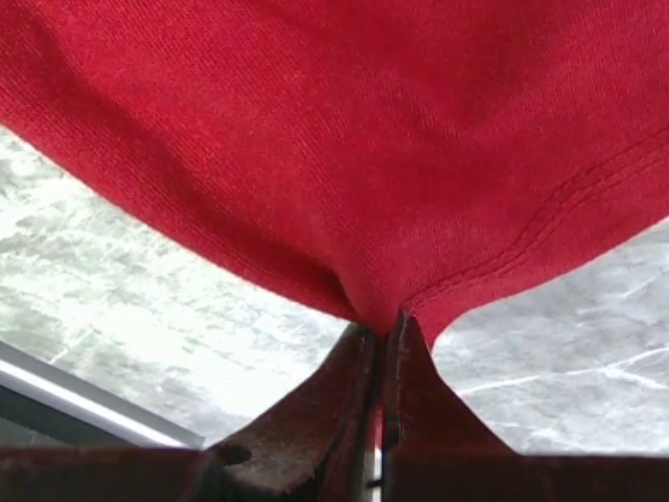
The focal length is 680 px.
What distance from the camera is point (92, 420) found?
23.3 centimetres

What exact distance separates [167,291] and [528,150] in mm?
99

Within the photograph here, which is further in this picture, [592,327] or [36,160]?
[592,327]

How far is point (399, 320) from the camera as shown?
139 millimetres

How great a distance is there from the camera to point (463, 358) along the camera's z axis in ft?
0.68

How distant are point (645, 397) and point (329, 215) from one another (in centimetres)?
14.5

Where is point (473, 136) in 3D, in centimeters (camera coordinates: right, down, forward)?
(2.9, -2.4, 13.9)

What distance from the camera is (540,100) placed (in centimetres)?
13.2

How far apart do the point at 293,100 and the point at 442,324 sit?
0.243 ft

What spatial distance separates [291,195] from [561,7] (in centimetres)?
6.6

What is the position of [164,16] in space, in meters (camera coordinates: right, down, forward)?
(-0.029, -0.041, 0.121)

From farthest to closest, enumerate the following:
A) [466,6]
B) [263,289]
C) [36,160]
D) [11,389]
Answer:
1. [11,389]
2. [263,289]
3. [36,160]
4. [466,6]

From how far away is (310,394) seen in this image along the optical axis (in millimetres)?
98

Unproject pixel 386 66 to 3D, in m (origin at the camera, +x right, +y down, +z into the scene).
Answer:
(0.010, -0.036, 0.130)

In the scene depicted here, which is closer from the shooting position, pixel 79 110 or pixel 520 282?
pixel 79 110

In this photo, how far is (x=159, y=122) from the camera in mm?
138

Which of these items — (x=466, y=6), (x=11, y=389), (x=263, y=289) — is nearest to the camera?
(x=466, y=6)

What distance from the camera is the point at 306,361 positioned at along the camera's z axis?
0.21 meters

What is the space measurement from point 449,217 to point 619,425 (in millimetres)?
139

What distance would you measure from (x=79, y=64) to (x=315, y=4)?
0.04m

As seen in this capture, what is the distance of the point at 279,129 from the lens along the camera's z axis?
0.14 metres

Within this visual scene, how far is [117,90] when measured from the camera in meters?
0.13

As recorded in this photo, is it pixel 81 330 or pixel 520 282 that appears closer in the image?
pixel 520 282
